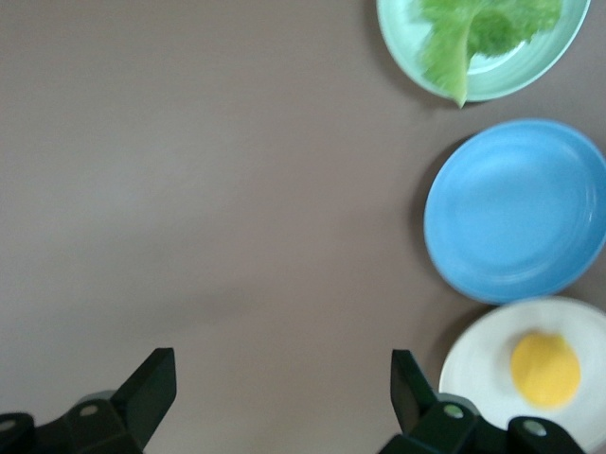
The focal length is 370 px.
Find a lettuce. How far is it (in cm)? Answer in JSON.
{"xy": [479, 33], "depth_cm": 35.8}
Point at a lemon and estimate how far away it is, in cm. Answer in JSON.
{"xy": [545, 370], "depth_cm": 40.6}
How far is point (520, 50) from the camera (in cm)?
36.4
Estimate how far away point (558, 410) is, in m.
0.466
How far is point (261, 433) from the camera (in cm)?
49.2
